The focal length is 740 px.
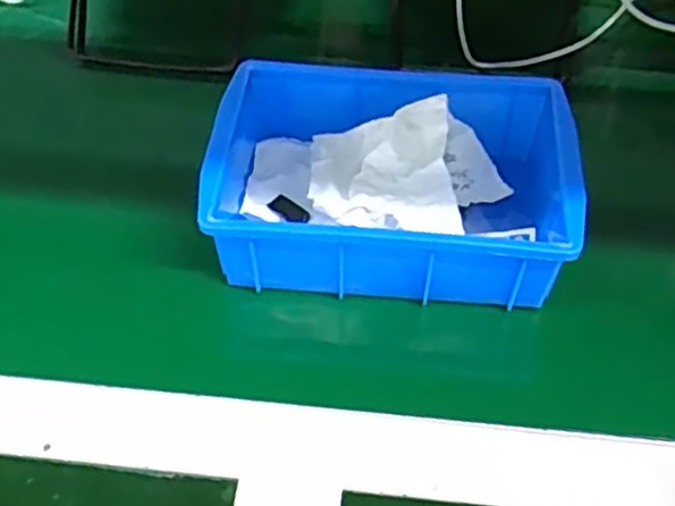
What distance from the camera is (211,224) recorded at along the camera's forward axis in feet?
1.251

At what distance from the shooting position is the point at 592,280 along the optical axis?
2.110 feet

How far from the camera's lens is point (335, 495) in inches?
14.06

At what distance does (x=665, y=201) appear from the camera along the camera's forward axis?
1.939 ft

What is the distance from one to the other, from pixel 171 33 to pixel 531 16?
0.287 meters

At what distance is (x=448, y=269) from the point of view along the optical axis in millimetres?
393

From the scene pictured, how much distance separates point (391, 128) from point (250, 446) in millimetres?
192

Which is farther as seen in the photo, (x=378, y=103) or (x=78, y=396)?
(x=378, y=103)

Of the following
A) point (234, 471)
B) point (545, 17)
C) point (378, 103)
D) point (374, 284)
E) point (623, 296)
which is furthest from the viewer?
point (623, 296)

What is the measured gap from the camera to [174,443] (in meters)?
0.377

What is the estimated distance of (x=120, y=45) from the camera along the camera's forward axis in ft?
1.901

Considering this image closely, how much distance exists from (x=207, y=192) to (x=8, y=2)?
329mm

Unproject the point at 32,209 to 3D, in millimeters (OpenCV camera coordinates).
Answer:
(-216, -31, 533)

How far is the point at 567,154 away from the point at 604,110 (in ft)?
0.857

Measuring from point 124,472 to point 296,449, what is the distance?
3.31 inches

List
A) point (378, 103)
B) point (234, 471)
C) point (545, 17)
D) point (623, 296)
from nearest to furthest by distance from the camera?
point (234, 471) → point (378, 103) → point (545, 17) → point (623, 296)

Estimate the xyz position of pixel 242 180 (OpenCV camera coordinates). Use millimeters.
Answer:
(-58, -44, 451)

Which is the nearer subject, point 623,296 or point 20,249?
point 20,249

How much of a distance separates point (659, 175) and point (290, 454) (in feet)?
1.303

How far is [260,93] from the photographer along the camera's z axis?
0.461 m

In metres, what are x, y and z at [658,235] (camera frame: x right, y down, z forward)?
(0.259, -0.014, 0.594)

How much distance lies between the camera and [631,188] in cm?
61.7

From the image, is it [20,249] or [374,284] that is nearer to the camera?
[374,284]
